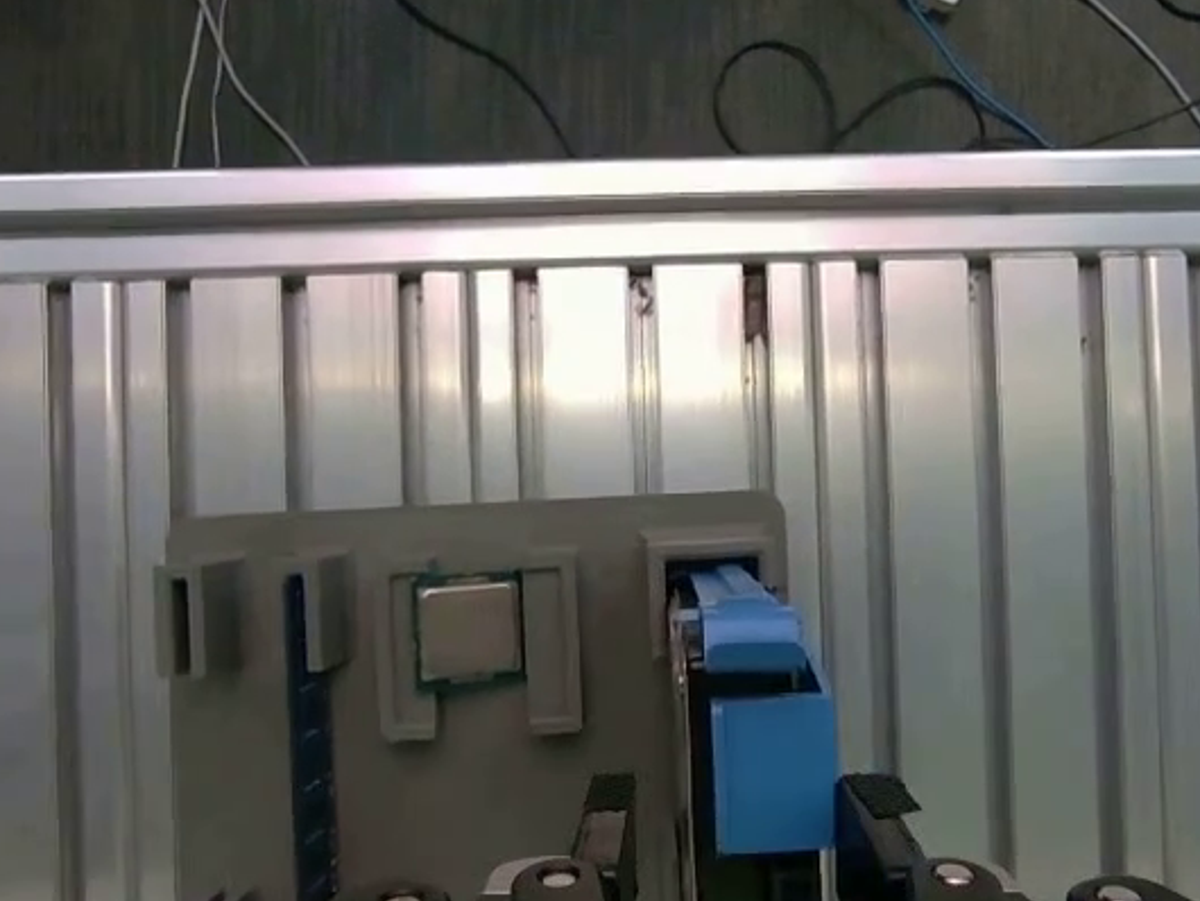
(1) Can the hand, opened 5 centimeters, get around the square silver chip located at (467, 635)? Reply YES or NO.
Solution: YES
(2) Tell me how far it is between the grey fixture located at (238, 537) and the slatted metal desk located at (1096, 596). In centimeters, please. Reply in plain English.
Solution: A string stretched from the grey fixture located at (238, 537) to the slatted metal desk located at (1096, 596) would measure 29.7 centimeters.
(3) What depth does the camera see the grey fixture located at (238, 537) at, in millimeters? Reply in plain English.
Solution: In this image, the depth of the grey fixture located at (238, 537) is roughly 298 millimeters.
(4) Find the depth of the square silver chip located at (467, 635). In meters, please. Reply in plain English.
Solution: Measured from the camera, the square silver chip located at (467, 635) is 0.290 meters away.
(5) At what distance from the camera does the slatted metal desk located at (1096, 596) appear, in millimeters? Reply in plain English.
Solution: From the viewpoint of this photo, the slatted metal desk located at (1096, 596) is 318 millimeters away.
